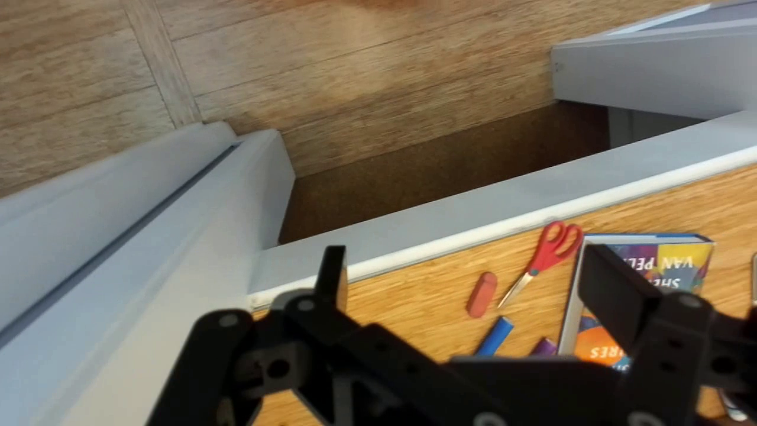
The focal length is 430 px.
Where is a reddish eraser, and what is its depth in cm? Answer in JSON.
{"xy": [481, 294], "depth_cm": 52.4}
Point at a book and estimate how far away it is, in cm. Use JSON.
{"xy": [676, 262], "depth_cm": 51.7}
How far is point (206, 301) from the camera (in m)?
0.39
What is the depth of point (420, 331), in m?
0.53
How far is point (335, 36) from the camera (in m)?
1.11
